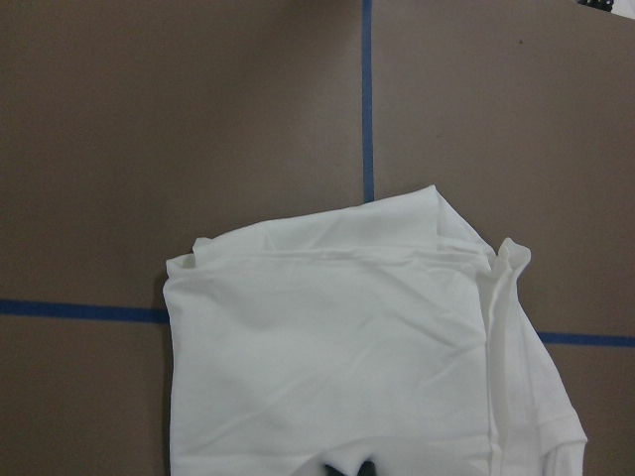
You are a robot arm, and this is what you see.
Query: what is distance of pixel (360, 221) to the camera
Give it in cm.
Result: 40.0
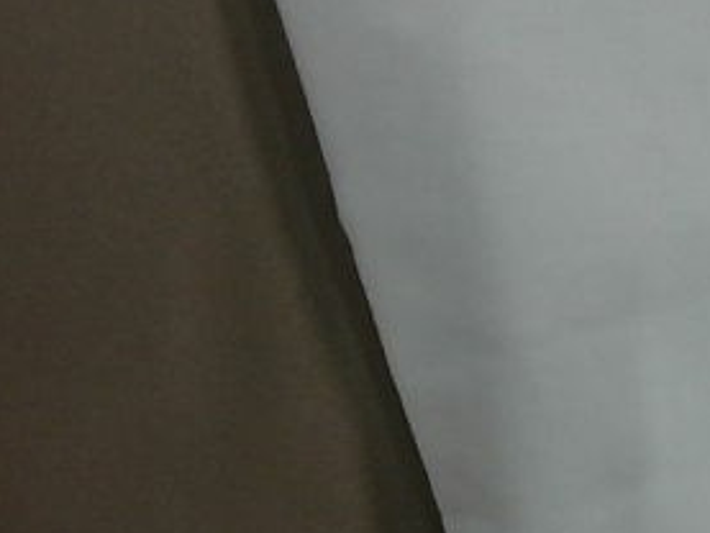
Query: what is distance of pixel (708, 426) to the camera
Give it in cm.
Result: 19.2
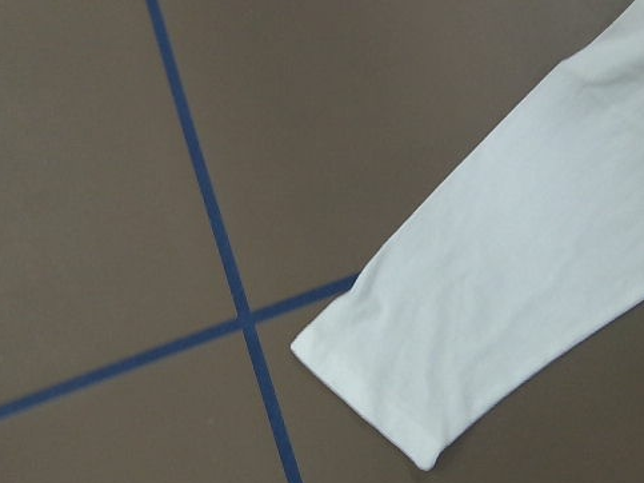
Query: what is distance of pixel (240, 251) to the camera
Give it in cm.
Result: 48.6
